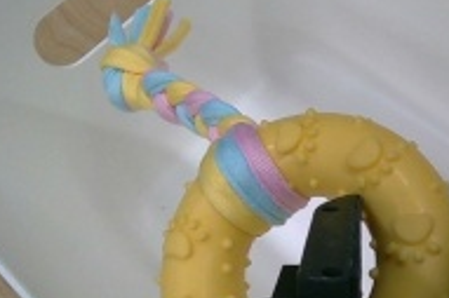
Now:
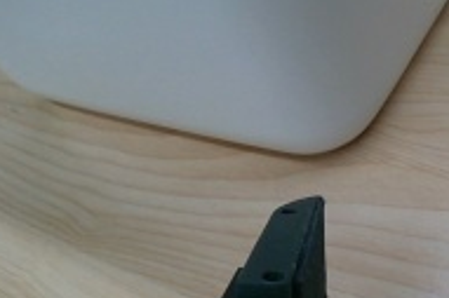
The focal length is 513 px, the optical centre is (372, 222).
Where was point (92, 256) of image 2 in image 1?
out of view
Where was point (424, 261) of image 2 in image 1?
out of view
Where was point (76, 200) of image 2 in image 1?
out of view
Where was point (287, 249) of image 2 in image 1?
on the gripper
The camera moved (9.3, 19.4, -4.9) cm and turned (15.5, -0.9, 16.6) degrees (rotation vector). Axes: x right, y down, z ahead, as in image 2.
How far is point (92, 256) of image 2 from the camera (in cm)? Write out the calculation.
Match in image 1: out of view, so can't triangulate
Estimated depth ≈ 23.2 cm
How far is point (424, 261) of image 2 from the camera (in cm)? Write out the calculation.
Match in image 1: out of view, so can't triangulate
Estimated depth ≈ 19.2 cm
